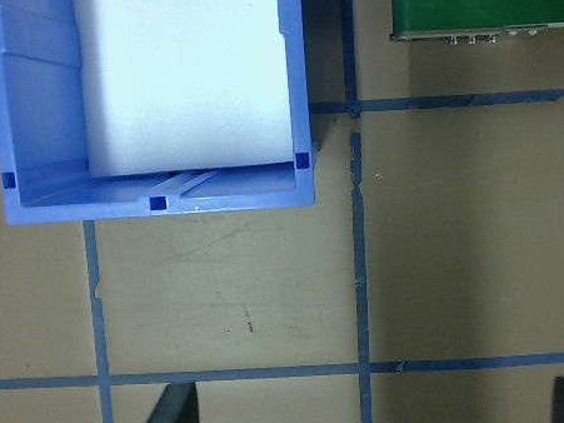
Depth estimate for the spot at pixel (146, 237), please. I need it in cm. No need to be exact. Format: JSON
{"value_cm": 53}

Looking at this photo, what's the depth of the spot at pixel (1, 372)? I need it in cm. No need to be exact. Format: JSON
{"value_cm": 57}

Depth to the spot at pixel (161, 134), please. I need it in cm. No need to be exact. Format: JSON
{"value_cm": 48}

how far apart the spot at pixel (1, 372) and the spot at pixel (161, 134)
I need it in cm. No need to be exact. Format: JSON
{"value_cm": 28}

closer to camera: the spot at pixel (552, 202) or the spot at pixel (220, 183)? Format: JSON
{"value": "spot at pixel (220, 183)"}

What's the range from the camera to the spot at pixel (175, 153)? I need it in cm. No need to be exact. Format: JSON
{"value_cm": 48}

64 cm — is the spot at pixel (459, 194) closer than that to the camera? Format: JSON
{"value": true}

